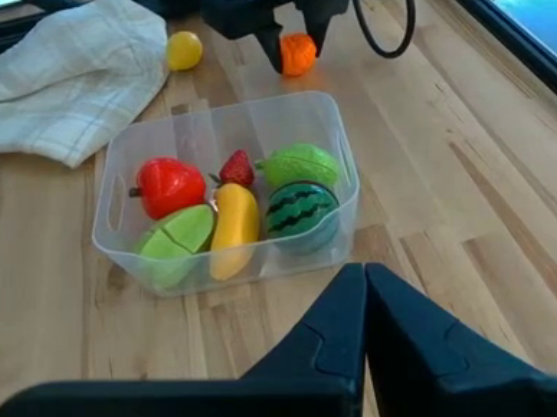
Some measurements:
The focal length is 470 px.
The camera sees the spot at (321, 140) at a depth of 0.440 metres.
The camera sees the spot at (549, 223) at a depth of 0.379 metres.
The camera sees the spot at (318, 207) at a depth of 0.370 metres.
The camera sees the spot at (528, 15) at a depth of 2.333 metres.
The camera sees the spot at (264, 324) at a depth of 0.367 metres.
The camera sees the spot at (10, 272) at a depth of 0.441 metres.
